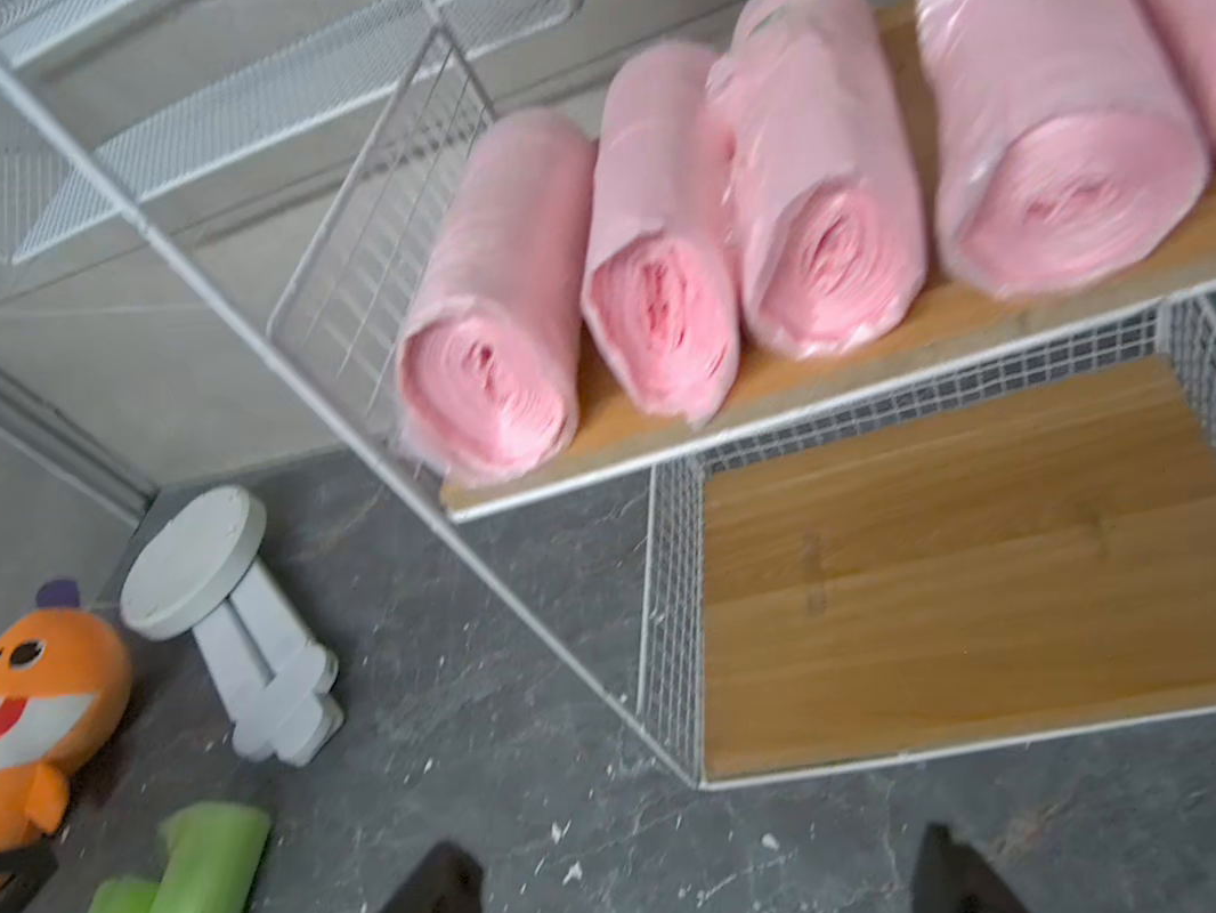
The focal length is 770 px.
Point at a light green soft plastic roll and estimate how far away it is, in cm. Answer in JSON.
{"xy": [213, 832], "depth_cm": 47.2}
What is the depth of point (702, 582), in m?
0.481
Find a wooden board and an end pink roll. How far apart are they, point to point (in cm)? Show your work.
Wooden board: at (997, 571), depth ≈ 40.4 cm
End pink roll: at (495, 324), depth ≈ 21.4 cm
Gap across the image ≈ 23.2 cm
Depth gap = 40.4 - 21.4 = 19.0 cm
Total distance = √(gap across the image² + depth gap²) = √(23.2² + 19.0²) = 30.0 cm
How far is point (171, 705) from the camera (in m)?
0.607
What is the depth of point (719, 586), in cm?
46.6
